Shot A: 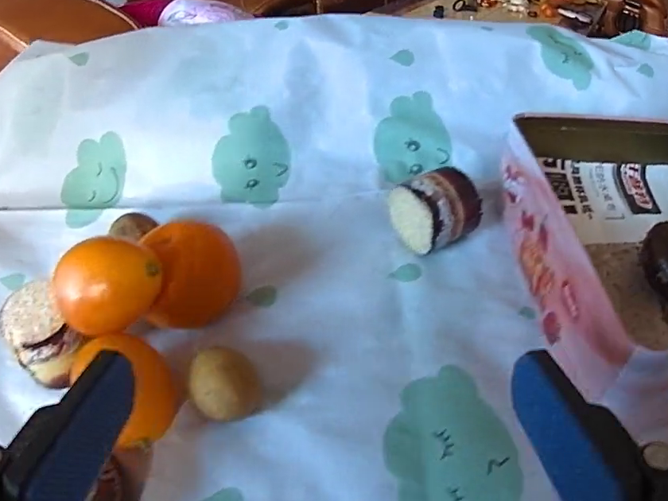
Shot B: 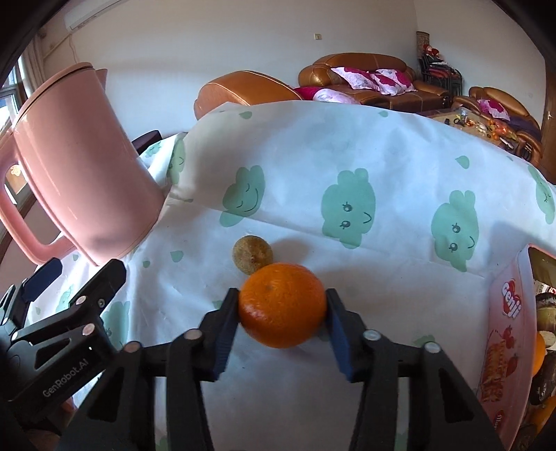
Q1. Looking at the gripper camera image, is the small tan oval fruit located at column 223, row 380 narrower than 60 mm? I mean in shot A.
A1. yep

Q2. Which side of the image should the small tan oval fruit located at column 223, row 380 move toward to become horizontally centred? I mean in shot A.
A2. right

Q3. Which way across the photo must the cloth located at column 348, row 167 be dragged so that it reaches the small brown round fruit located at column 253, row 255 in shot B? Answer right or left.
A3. left

